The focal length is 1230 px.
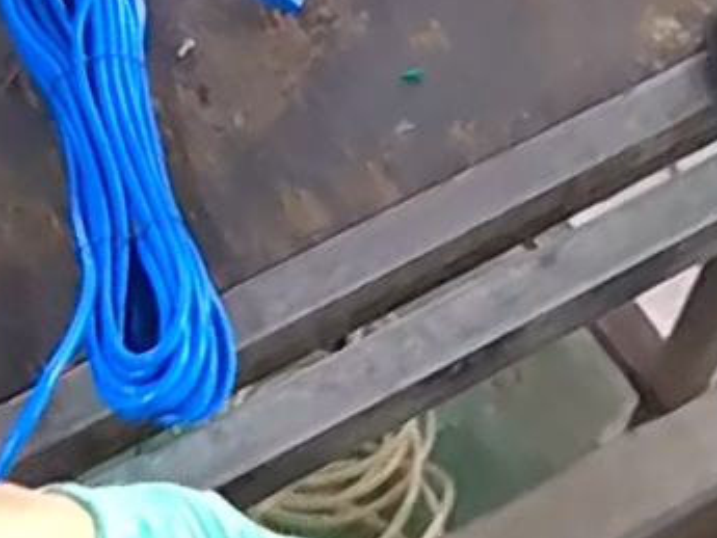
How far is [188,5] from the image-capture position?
2.661ft

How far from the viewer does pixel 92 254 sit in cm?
67.3

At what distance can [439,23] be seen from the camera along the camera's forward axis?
2.620 ft

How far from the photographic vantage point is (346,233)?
2.369 feet

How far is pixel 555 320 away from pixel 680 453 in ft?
0.330

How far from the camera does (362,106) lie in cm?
76.8

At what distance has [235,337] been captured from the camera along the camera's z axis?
68.3 centimetres

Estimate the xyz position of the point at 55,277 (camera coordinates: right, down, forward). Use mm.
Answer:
(-173, 5, 693)

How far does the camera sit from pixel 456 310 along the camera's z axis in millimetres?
685

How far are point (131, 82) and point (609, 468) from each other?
14.05 inches

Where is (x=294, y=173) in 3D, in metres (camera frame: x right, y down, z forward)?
(-0.040, -0.059, 0.750)

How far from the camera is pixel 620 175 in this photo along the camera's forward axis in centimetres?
77.3

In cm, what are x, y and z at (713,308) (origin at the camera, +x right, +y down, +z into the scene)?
(31.5, 3.3, 113.8)

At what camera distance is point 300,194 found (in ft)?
2.434
